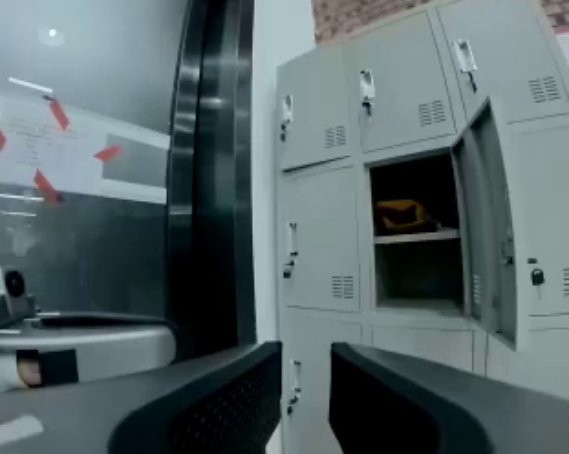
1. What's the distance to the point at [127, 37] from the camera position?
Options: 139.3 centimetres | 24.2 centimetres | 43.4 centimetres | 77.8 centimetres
77.8 centimetres
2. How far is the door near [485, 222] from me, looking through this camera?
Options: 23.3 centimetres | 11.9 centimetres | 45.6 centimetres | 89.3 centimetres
45.6 centimetres
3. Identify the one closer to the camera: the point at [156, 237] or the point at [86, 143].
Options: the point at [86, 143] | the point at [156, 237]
the point at [86, 143]
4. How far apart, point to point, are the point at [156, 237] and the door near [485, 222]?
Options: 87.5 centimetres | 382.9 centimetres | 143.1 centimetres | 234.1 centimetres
87.5 centimetres
